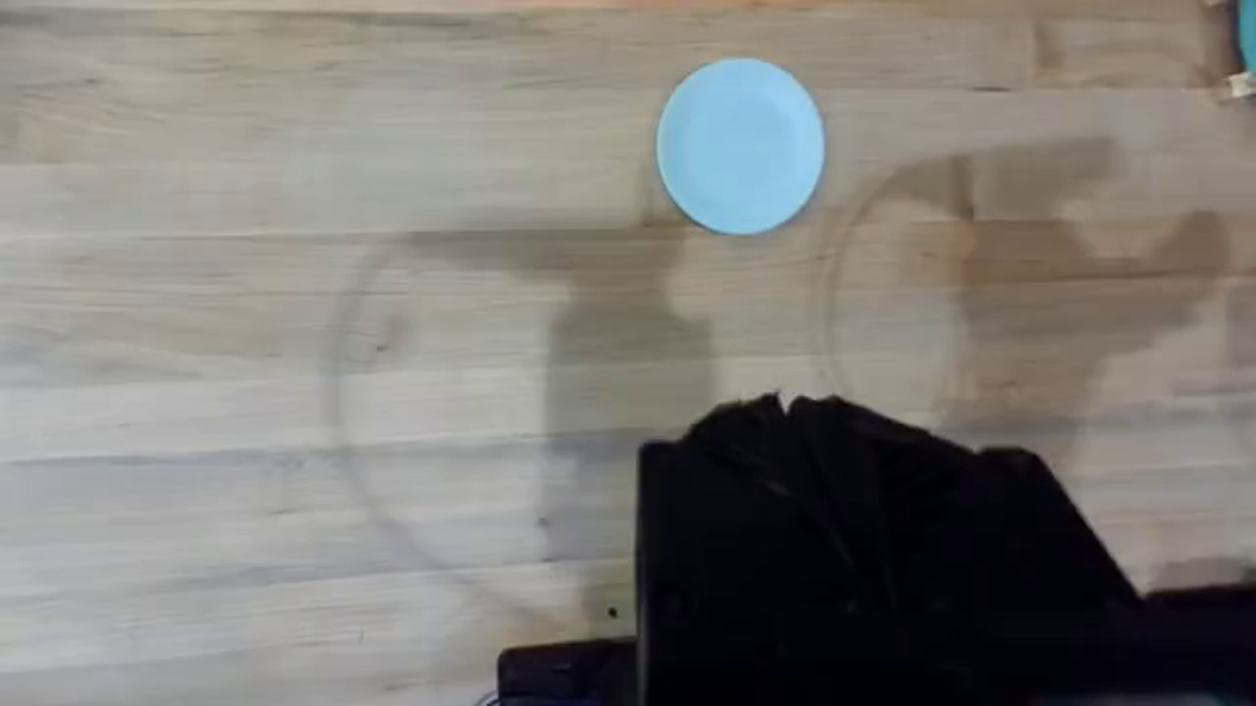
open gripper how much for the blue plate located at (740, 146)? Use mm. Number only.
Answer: 116
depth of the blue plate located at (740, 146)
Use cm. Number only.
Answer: 48.0
